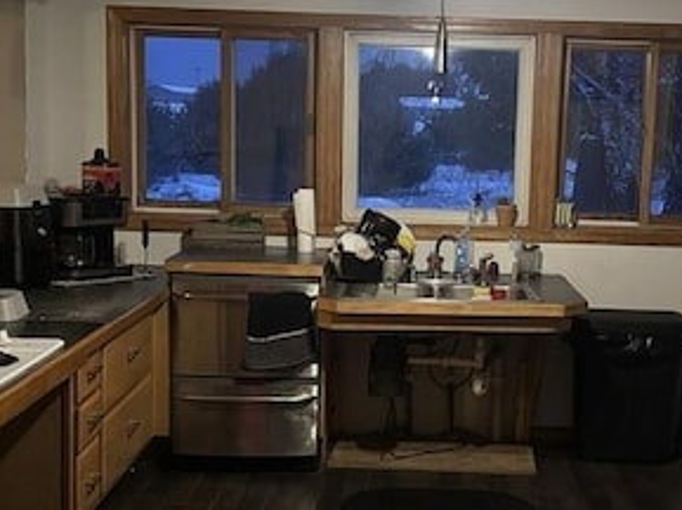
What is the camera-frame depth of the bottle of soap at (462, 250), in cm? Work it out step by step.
Edges: (464, 228), (462, 280)
Real span across the line of sight: about 23.9 cm
Span in pixels = sqrt((464 - 462)^2 + (280 - 228)^2) = 52 px
Focal length: about 1030 px
Distance from the camera = focal length * real span / span in pixels = 1030 * 23.9 / 52 = 473.4 cm
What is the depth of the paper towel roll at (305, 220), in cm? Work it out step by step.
Edges: (303, 187), (307, 253)
Real span across the line of sight: about 29.9 cm
Span in pixels = sqrt((307 - 303)^2 + (253 - 187)^2) = 66 px
Distance from the camera = focal length * real span / span in pixels = 1030 * 29.9 / 66 = 466.6 cm
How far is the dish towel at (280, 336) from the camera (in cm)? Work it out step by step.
Edges: (279, 290), (279, 372)
Real span across the line of sight: about 32.7 cm
Span in pixels = 372 - 290 = 82 px
Distance from the camera = focal length * real span / span in pixels = 1030 * 32.7 / 82 = 410.7 cm
